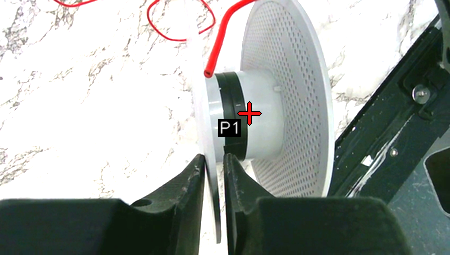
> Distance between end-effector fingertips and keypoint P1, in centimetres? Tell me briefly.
Keypoint P1 is 4.6 centimeters away.
